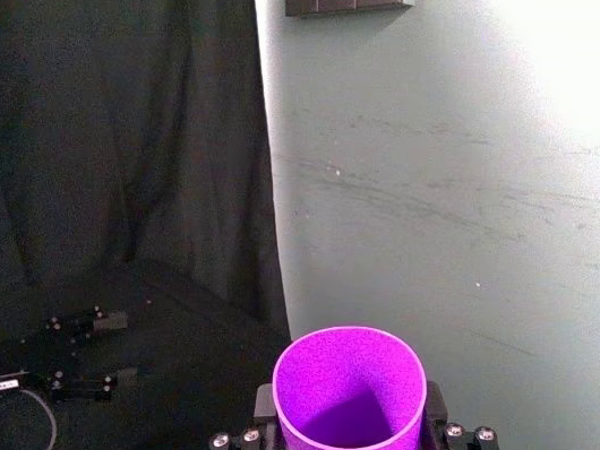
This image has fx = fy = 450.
<question>What is the depth value of the dark curtain at (103, 133)? Use m. Reply in plain English.</question>
<answer>I'd say 0.844 m.</answer>
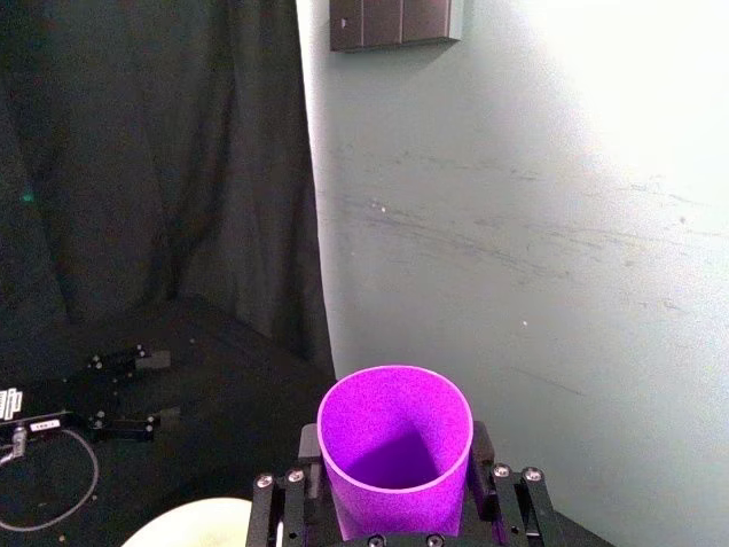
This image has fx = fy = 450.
<question>What is the depth value of the dark curtain at (146, 172)? Use m. Reply in plain English.</question>
<answer>I'd say 0.824 m.</answer>
